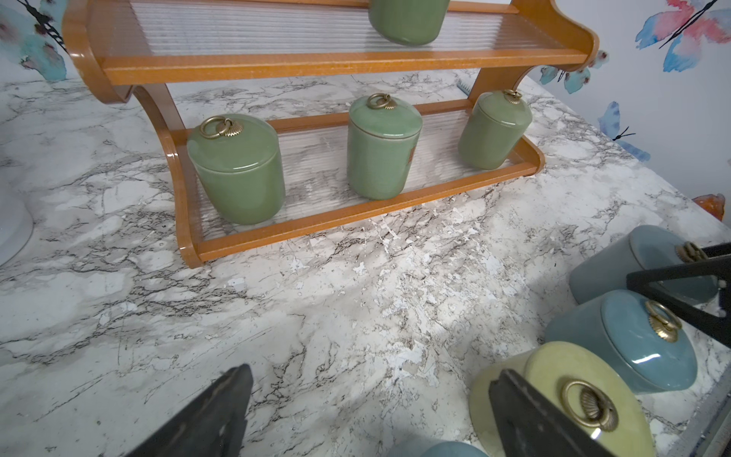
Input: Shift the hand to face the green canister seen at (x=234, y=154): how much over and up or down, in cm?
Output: Left by 11.4cm and up by 4.5cm
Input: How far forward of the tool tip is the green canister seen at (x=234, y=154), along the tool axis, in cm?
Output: 15.9cm
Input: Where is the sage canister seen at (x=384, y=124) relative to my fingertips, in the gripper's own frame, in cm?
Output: Right by 1.5cm, up by 6.2cm and forward by 21.3cm
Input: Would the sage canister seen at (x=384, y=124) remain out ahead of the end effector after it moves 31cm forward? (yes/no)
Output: No
